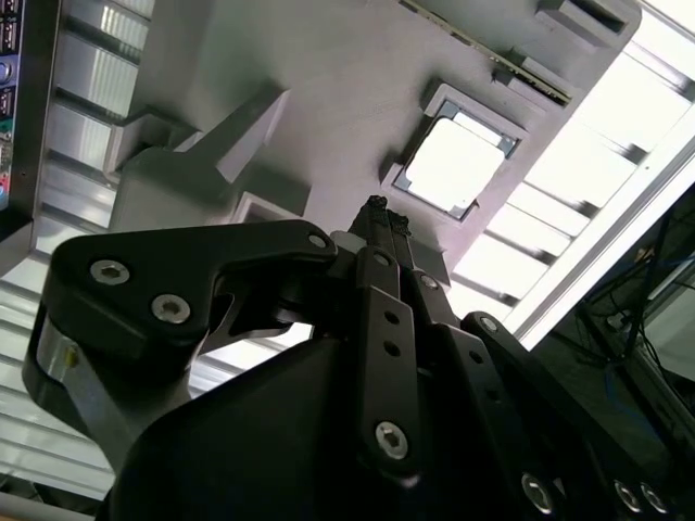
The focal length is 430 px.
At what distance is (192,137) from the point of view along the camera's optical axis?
0.782 feet

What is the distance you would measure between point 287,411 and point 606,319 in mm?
1448

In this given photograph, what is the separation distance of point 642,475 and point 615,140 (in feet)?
0.72

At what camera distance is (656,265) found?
103.8 cm

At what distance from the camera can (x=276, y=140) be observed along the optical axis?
0.808 feet

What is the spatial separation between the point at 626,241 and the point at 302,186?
21.1 centimetres

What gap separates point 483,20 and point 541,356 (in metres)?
1.40

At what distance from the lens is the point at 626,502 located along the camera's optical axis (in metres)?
0.07

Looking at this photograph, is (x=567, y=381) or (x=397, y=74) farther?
(x=567, y=381)

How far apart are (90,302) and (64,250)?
1.3cm

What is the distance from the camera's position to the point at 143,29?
0.22 metres

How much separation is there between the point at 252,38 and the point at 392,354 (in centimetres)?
19.7

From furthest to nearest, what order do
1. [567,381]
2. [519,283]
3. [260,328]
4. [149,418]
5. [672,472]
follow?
[672,472] → [567,381] → [519,283] → [260,328] → [149,418]

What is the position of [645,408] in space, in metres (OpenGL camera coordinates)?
(0.640, -0.321, -0.909)

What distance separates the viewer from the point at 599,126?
0.793 feet

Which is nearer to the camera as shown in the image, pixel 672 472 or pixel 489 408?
pixel 489 408

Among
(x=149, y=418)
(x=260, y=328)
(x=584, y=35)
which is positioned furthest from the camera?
(x=584, y=35)

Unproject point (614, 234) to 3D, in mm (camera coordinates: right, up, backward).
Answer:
(174, 15, -276)

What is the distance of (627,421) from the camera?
1584 millimetres

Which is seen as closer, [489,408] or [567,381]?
[489,408]

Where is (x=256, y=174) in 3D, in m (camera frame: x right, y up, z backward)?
(-0.051, 0.048, -0.246)

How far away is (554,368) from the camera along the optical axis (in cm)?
144.2

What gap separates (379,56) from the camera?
22.2 cm
